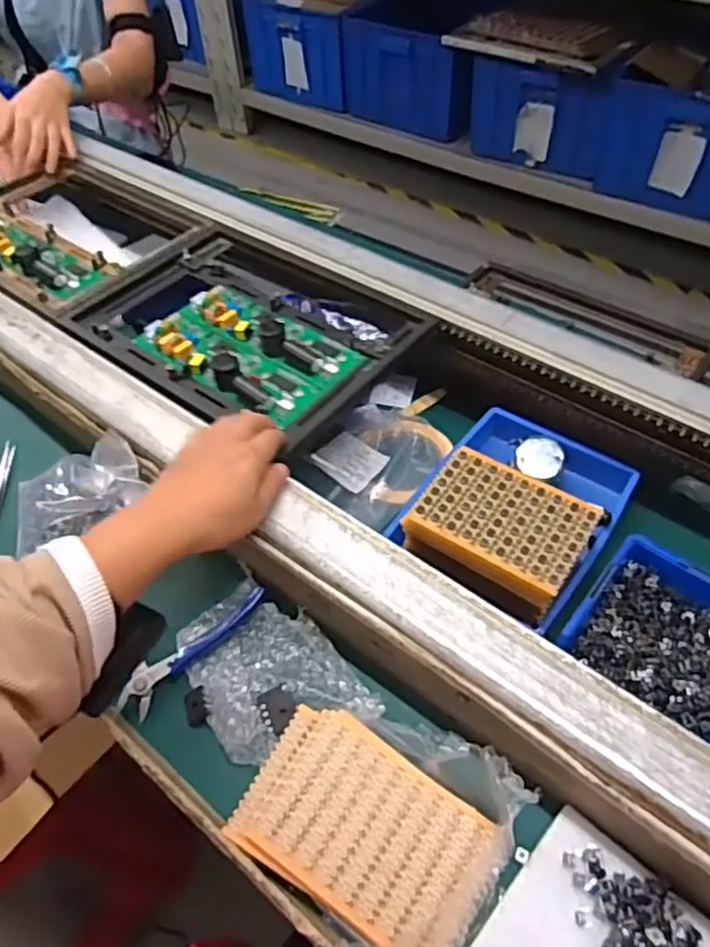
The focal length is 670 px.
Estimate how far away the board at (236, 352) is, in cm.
63.6
